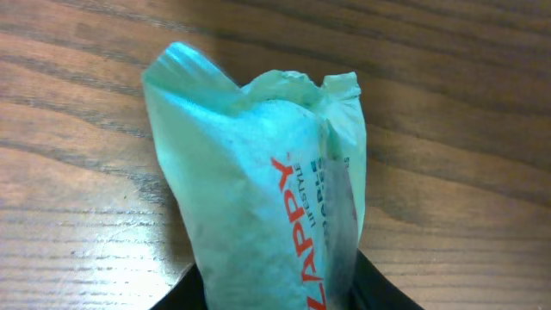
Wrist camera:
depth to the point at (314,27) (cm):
9.8
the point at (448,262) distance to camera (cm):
11.7
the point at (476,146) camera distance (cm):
11.3
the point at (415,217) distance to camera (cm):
11.2
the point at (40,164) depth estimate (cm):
9.1
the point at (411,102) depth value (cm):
10.7
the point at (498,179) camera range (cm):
11.6
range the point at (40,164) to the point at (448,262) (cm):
15.8
